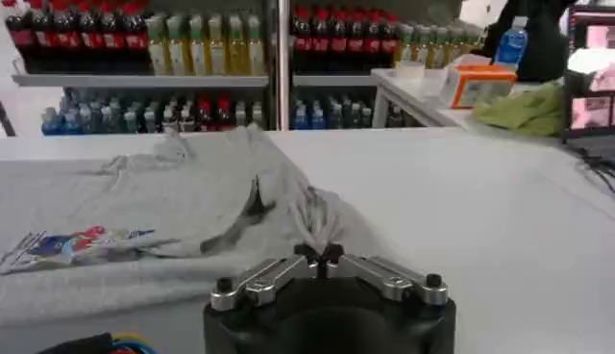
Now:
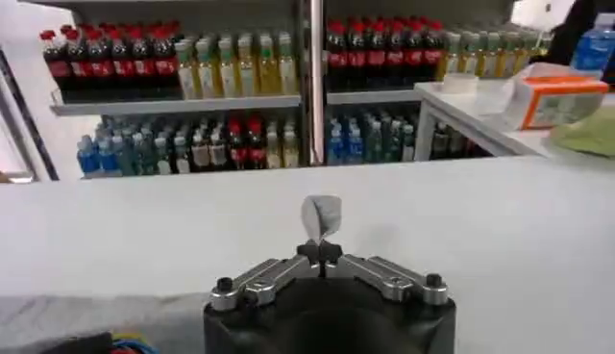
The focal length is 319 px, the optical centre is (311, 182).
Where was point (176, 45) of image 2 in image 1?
[146, 21]
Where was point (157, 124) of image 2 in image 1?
[125, 99]
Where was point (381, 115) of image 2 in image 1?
[342, 99]
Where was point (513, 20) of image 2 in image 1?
[461, 18]
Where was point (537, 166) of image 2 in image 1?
[456, 134]
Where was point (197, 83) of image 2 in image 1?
[167, 59]
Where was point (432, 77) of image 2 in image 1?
[388, 64]
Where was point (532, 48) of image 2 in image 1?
[475, 43]
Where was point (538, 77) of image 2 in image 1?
[466, 66]
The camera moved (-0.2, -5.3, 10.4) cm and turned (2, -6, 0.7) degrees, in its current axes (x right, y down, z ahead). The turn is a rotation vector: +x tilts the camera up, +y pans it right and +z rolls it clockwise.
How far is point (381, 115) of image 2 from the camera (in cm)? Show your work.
Match in image 1: (342, 99)
Lens distortion: small
With the camera's turn undone = (342, 99) rotated by (-2, 6, -0.7) degrees = (375, 109)
Disparity in x = 375 - 381 = -6 px, too small to triangulate
Depth by eye: about 136.1 cm
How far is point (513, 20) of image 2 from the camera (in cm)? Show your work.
Match in image 1: (461, 18)
Lens distortion: small
With the camera's turn undone = (461, 18) rotated by (-2, 6, -0.7) degrees = (499, 21)
Disparity in x = 499 - 513 = -14 px
Pixels from centre = 499 - 311 = 188 px
Depth = (focal length * move right - pixels from centre * move ahead) / disparity = (319 * (-0.2) - 188 * 10.4) / (-14) = (-63.8 - 1955.2) / (-14) = -2019 / (-14) = 144.2 cm
